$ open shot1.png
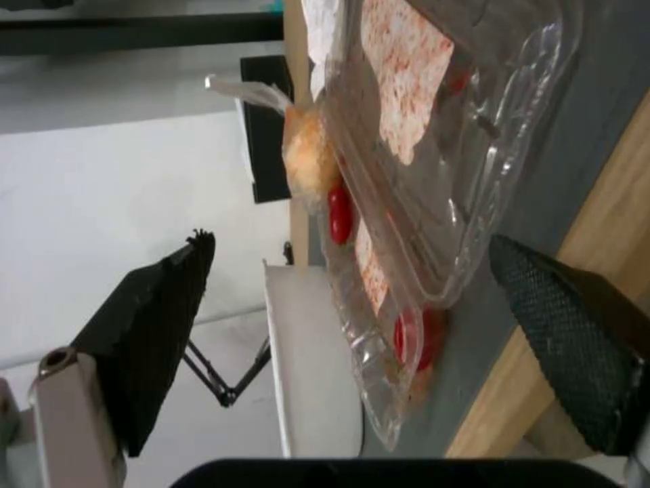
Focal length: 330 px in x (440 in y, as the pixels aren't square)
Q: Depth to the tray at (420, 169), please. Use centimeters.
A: ~18.4 centimetres.
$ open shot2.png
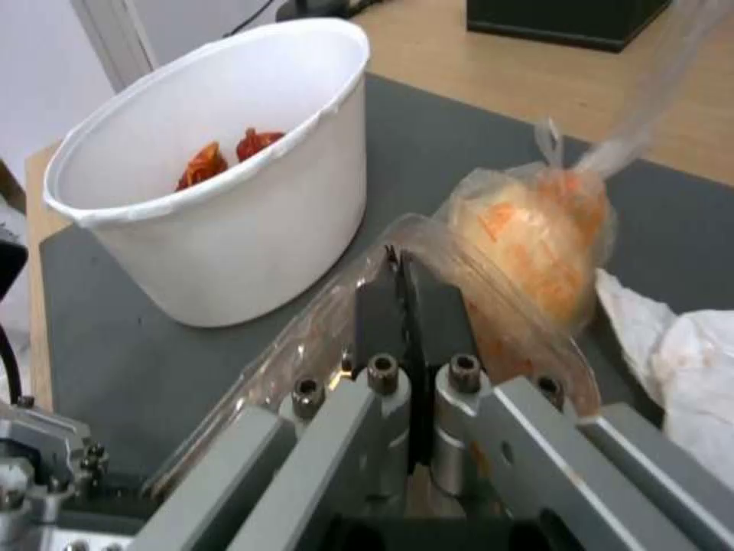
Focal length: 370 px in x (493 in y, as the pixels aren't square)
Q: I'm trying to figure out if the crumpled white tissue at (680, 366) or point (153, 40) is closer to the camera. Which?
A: The crumpled white tissue at (680, 366).
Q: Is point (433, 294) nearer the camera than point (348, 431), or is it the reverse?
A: Point (348, 431).
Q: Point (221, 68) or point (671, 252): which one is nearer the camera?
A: Point (671, 252).
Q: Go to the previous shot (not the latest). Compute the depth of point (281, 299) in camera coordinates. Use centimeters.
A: ~37.3 centimetres.
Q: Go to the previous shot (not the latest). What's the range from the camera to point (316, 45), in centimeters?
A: ~30.8 centimetres.
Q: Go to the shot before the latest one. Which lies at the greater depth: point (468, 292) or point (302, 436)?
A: Point (302, 436).
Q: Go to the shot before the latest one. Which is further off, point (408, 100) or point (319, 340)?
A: Point (319, 340).
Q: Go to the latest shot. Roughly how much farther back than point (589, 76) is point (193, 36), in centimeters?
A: ~53.3 centimetres.
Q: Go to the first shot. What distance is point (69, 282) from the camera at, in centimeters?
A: ~92.7 centimetres.
